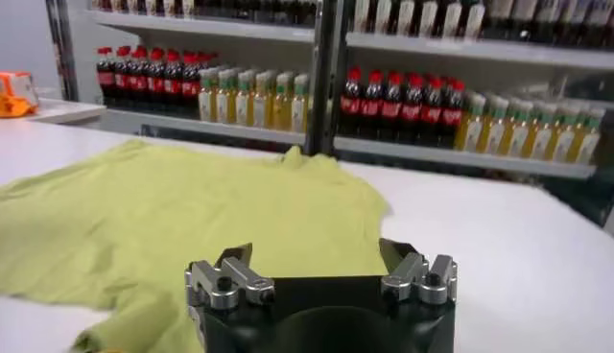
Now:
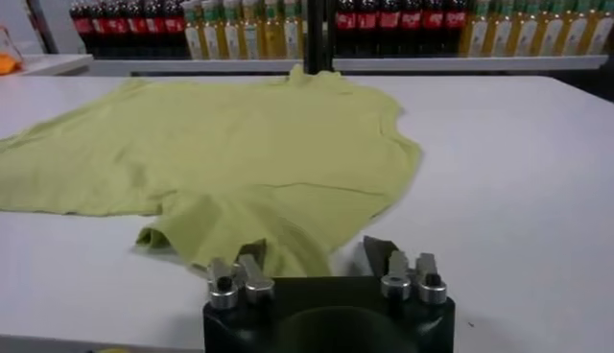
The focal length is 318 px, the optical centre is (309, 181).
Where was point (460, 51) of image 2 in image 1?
[455, 145]
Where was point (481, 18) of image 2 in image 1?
[475, 119]
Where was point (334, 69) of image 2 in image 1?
[333, 149]
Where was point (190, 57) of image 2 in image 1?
[199, 118]
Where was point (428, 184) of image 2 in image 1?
hidden
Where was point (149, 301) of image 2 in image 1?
out of view
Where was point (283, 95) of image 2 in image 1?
[276, 174]
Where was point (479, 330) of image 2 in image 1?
out of view
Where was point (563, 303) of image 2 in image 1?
out of view
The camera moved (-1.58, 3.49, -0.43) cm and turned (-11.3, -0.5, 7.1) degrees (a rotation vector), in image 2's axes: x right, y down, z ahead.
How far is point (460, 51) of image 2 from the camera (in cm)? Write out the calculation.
Same point in image 1: (455, 145)
Lens distortion: small
Corrected for the turn = (455, 145) rotated by (11.3, 0.5, -7.1) degrees = (456, 60)
Parallax in y = 60 - 51 = 9 px, too small to triangulate
Depth ≈ 108.7 cm
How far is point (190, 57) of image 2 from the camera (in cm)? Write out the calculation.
Same point in image 1: (199, 118)
Lens distortion: small
Corrected for the turn = (199, 118) rotated by (11.3, 0.5, -7.1) degrees = (185, 65)
Parallax in y = 65 - 57 = 8 px, too small to triangulate
Depth ≈ 117.4 cm
